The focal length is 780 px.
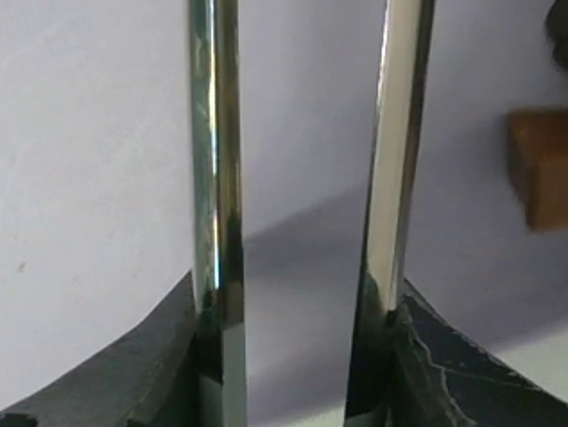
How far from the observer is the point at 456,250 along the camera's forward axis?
15.3cm

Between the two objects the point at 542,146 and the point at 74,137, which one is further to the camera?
the point at 74,137

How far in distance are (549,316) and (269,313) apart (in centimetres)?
5.6

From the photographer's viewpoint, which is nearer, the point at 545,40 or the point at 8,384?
the point at 545,40

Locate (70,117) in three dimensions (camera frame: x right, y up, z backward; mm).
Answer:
(-40, 18, -146)

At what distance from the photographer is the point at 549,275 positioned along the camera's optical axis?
154mm

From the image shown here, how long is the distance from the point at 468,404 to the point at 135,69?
89 millimetres

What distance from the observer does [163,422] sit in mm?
77

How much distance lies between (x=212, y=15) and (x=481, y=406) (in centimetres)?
5.8

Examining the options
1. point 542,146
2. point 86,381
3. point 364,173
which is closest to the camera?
point 86,381

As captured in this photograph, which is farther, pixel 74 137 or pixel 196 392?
pixel 74 137

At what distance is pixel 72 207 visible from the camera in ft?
0.507

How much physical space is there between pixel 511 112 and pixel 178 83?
0.061m

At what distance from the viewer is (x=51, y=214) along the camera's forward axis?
156 mm

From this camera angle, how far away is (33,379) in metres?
0.174

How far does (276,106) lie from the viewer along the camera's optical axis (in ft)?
0.467

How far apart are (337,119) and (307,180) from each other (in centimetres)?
1.4

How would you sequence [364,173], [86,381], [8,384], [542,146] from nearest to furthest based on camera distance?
1. [86,381]
2. [542,146]
3. [364,173]
4. [8,384]

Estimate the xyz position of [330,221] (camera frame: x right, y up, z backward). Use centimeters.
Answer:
(0.9, -0.1, -15.2)

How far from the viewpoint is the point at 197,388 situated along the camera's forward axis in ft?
0.310

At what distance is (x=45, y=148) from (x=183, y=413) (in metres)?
0.081

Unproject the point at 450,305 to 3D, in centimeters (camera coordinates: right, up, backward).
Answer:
(3.4, -1.9, -15.8)

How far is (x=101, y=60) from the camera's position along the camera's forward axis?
14.1cm
